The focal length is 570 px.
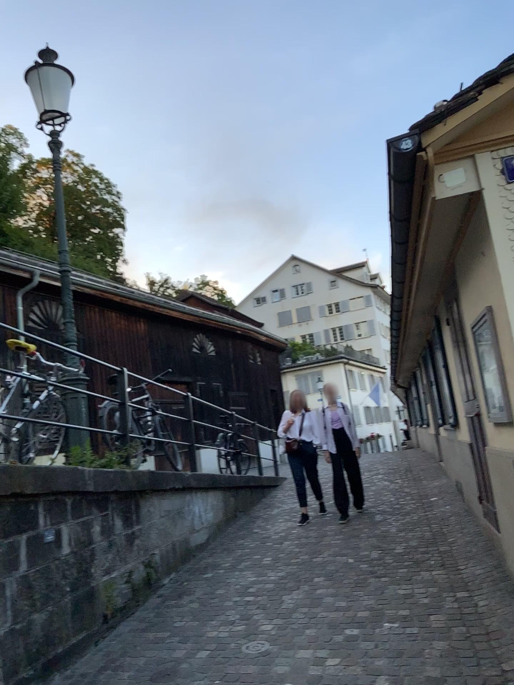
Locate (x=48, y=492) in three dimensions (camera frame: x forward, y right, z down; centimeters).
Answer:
(378, -137, 104)

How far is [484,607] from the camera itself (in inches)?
151

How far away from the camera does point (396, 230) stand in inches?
169

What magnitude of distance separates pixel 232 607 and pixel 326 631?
93cm

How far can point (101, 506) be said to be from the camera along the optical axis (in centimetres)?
449

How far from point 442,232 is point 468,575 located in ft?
8.75

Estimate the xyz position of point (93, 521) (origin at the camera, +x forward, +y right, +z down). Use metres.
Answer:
(4.35, -1.23, 1.42)

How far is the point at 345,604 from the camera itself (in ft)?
13.8

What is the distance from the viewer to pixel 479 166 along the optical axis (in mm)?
3311

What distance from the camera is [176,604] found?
4645mm

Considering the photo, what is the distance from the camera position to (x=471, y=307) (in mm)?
4012

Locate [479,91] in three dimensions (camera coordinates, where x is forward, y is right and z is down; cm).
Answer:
(308, 121, -132)

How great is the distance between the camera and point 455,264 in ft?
14.1

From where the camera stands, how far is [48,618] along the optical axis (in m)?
3.65
